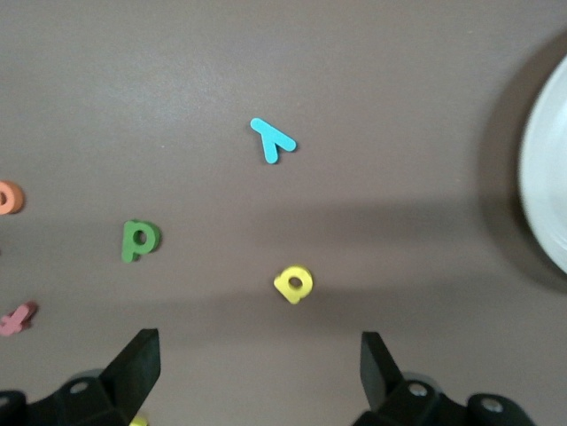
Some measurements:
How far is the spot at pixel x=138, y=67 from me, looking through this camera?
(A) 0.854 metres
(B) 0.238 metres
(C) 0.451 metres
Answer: (B) 0.238 metres
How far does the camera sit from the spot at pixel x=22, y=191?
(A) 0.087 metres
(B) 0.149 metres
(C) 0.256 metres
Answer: (C) 0.256 metres
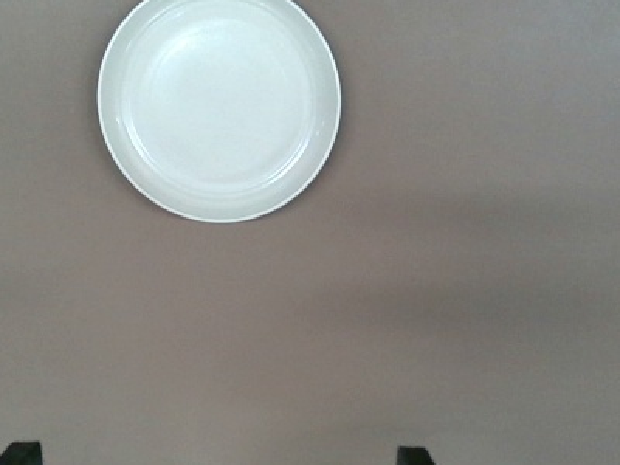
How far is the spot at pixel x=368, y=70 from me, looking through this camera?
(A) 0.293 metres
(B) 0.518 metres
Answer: (B) 0.518 metres
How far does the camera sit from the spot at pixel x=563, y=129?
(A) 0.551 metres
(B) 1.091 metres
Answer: (A) 0.551 metres
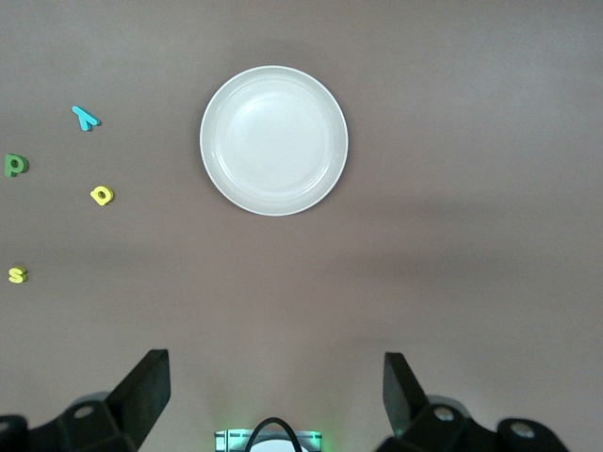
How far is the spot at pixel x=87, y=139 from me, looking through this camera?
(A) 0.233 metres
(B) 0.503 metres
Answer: (B) 0.503 metres
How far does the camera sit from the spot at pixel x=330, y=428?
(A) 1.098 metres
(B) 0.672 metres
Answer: (B) 0.672 metres
